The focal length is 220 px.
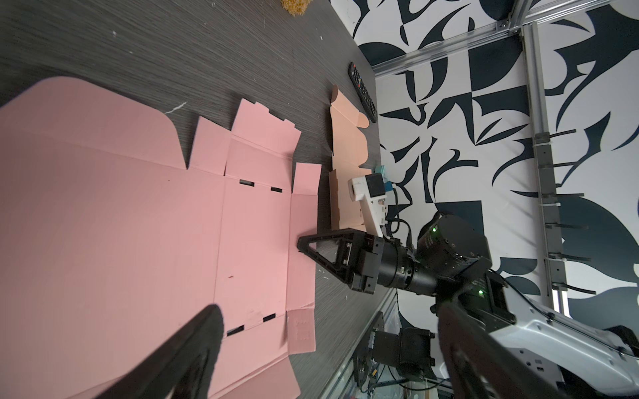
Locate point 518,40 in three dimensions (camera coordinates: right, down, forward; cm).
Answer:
(56.5, -41.7, 66.0)

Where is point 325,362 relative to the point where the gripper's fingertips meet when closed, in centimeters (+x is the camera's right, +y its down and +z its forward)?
(-0.2, 22.2, 28.5)

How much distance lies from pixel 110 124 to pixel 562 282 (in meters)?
0.93

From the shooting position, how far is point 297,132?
32.5cm

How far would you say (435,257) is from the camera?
10.49 inches

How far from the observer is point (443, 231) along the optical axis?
0.26 m

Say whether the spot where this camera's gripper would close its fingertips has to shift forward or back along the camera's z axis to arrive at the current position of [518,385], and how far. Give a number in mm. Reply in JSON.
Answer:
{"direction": "back", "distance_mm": 38}

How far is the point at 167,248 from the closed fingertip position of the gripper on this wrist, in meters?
0.16

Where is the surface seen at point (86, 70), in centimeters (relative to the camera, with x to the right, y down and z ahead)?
(-16.0, -7.4, 14.8)

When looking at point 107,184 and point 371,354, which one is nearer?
point 107,184

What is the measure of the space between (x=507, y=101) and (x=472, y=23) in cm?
24.2

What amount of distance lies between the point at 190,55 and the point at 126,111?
3.23 inches

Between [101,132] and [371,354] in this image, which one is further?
[371,354]

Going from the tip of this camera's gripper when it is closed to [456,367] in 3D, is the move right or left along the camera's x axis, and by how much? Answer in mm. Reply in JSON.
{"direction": "right", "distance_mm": 48}

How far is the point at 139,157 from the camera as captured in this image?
0.558ft

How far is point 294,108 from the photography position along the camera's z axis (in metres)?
0.35

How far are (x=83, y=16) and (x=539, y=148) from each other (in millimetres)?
881

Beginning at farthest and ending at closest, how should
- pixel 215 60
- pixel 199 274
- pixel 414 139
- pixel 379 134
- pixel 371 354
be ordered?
1. pixel 379 134
2. pixel 414 139
3. pixel 371 354
4. pixel 215 60
5. pixel 199 274

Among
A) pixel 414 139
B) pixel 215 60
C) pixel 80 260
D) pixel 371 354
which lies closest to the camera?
pixel 80 260

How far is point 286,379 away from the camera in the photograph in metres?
0.27

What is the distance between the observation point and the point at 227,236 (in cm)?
23.1

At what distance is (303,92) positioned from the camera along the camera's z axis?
37.9 cm

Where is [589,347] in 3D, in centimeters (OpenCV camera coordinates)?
(33.1, 18.7, 28.2)

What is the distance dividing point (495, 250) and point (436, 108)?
0.46 metres

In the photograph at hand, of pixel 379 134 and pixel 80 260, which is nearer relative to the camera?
pixel 80 260

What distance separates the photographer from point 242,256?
0.803ft

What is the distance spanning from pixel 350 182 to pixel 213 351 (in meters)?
0.25
